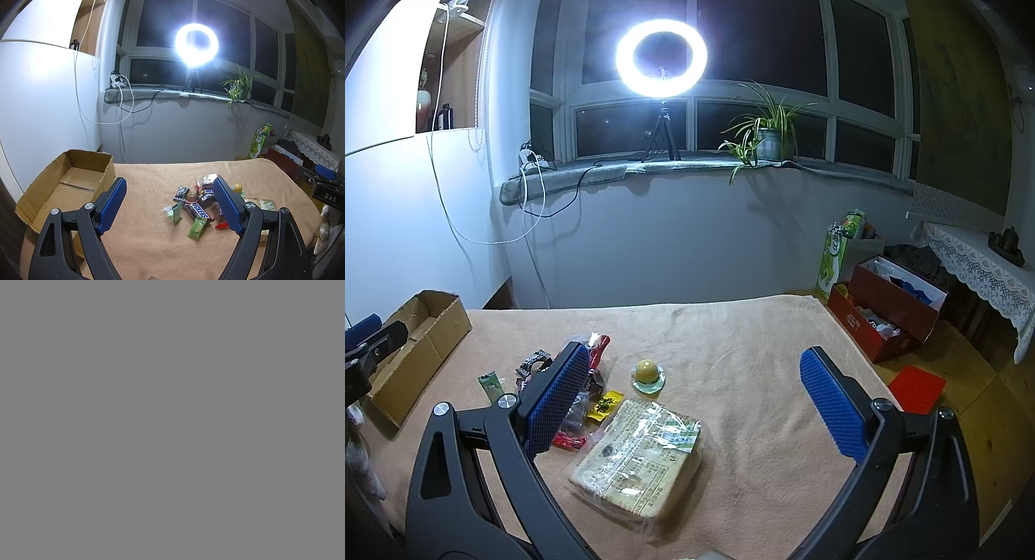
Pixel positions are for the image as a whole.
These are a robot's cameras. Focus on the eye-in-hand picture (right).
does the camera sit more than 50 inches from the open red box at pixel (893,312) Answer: No
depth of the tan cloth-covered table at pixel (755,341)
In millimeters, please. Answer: 345 millimeters
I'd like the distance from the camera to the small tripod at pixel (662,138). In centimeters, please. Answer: 73.2 centimeters
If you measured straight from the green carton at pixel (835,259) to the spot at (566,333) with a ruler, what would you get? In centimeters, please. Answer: 79.4 centimeters
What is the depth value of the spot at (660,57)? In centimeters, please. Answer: 59.5 centimeters
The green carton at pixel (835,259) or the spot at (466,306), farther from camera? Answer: The green carton at pixel (835,259)
